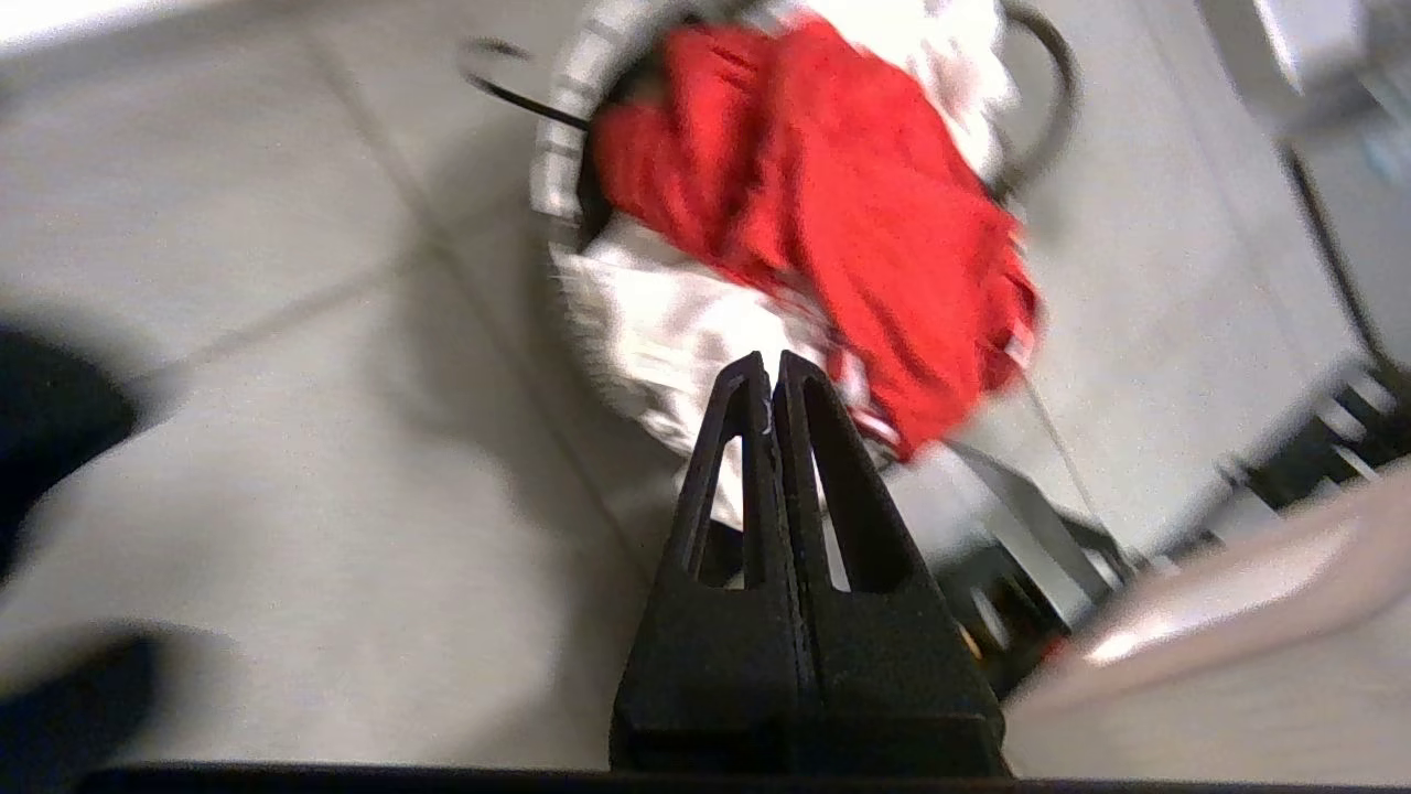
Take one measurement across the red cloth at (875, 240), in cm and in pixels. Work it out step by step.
Actual size: about 35.7 cm
Endpoints: (663, 54), (1013, 361)
Apparent size = sqrt((1013 - 663)^2 + (361 - 54)^2) = 466 px
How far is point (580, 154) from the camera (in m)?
0.48
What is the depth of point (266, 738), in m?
0.65
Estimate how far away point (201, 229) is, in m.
0.68
